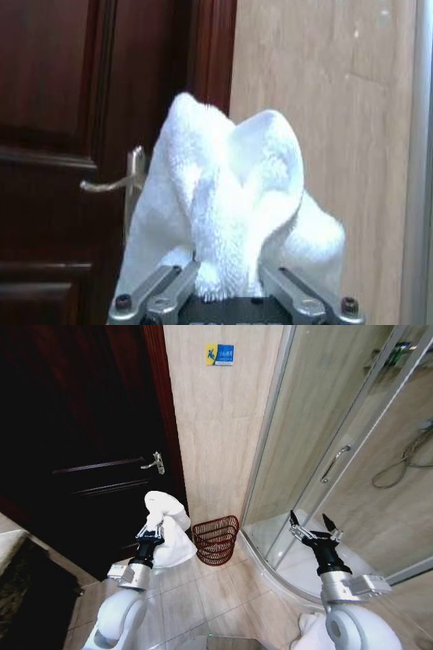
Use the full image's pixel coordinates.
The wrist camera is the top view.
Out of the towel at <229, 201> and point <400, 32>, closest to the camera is the towel at <229, 201>.
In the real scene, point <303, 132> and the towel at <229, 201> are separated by 53.6 cm, point to point.
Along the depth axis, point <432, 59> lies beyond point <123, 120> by 17.1 cm.
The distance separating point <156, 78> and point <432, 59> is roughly 64.8 cm.
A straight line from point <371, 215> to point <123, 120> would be 56.1 cm long.
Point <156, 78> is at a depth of 66.1 cm.
